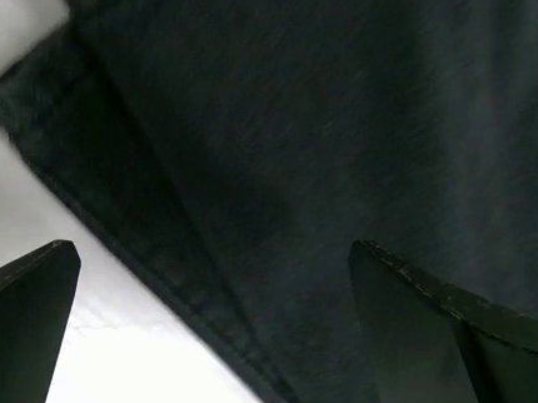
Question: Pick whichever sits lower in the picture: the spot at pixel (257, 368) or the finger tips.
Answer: The spot at pixel (257, 368) is lower in the picture.

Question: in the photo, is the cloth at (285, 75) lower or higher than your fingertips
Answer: In the photo, the cloth at (285, 75) appears higher than the fingertips.

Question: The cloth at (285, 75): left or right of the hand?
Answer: Going by the photo, right.

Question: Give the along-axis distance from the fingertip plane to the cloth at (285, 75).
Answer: About 2.4 in along the axis.

